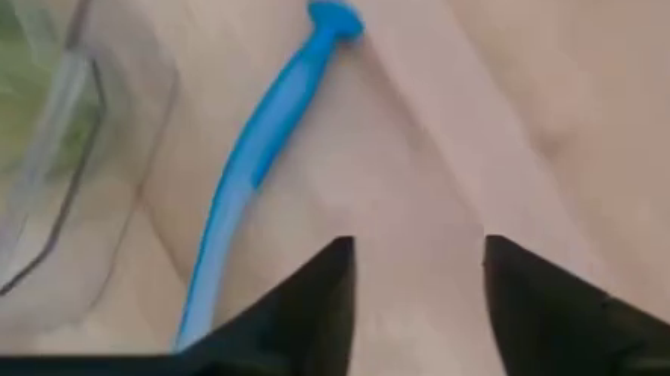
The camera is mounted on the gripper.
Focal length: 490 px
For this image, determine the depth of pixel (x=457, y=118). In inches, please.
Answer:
It's about 9.8 inches away.
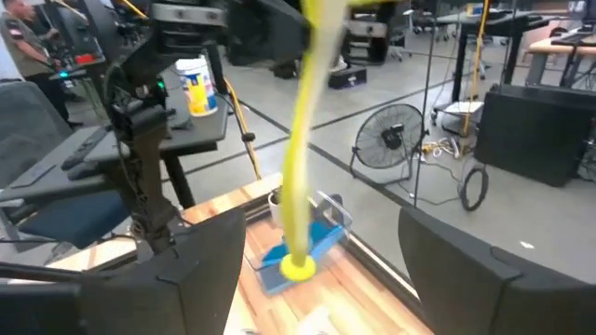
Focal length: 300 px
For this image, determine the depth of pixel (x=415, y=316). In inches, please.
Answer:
It's about 21.3 inches away.
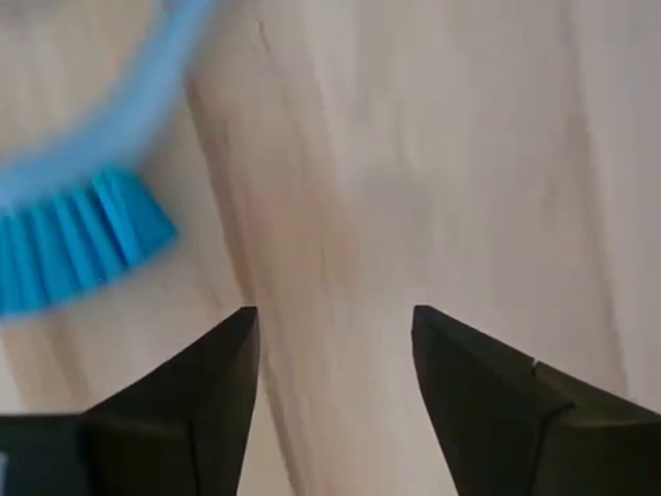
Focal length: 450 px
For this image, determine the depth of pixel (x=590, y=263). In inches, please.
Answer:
It's about 7.0 inches away.
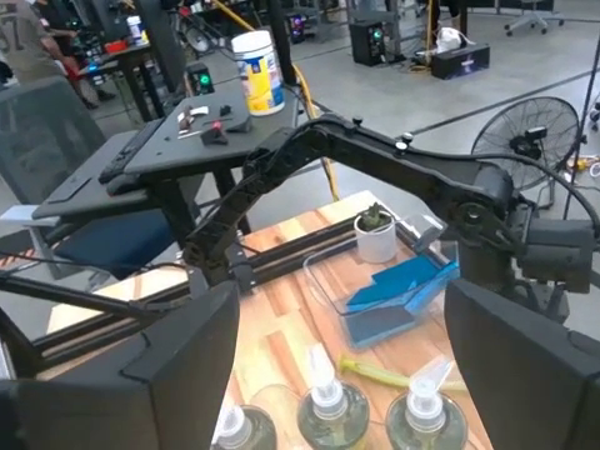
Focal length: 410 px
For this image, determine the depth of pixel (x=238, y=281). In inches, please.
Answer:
It's about 31.2 inches away.
